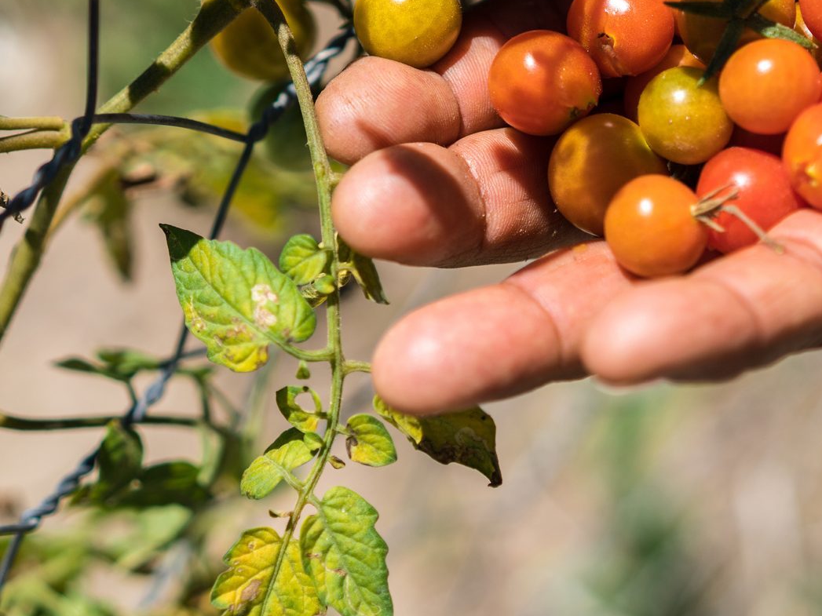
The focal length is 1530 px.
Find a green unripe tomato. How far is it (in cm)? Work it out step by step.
Pixel: (407, 17)
Edges: (355, 10), (460, 23)
Size in pixels = sqrt((460 - 355)^2 + (23 - 10)^2) = 106 px
True size ≈ 1.8 cm
Distance = focal length * true size / size in pixels = 1530 * 1.8 / 106 = 26.0 cm
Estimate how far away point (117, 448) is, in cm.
24.7
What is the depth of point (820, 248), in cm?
23.4
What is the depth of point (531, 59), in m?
0.251
